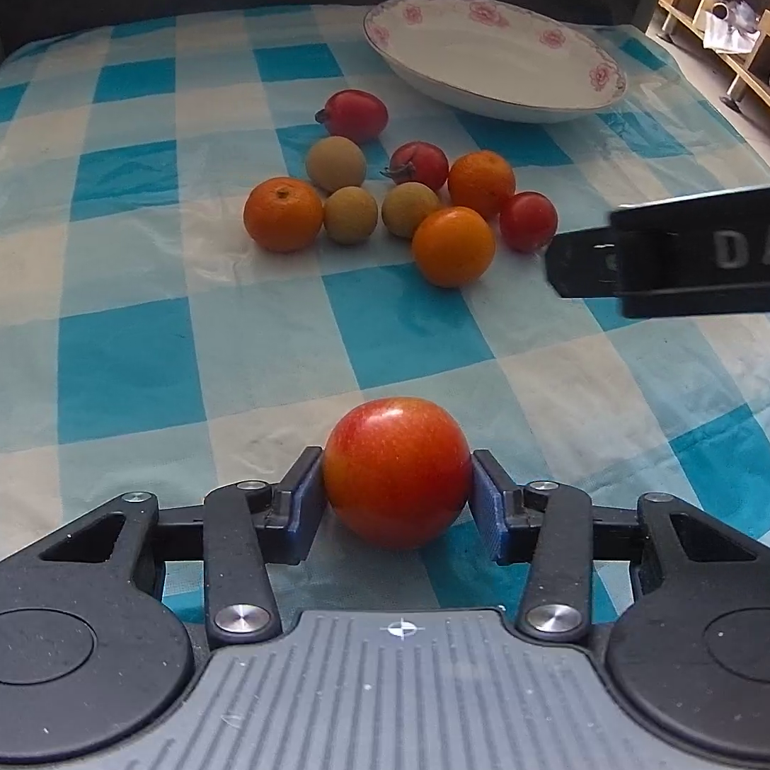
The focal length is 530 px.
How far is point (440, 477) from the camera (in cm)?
12.6
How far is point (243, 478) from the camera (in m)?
0.16
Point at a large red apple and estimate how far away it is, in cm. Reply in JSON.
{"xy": [398, 473], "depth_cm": 12.3}
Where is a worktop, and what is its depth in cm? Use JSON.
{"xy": [49, 315], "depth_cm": 18.1}
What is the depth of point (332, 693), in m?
0.05
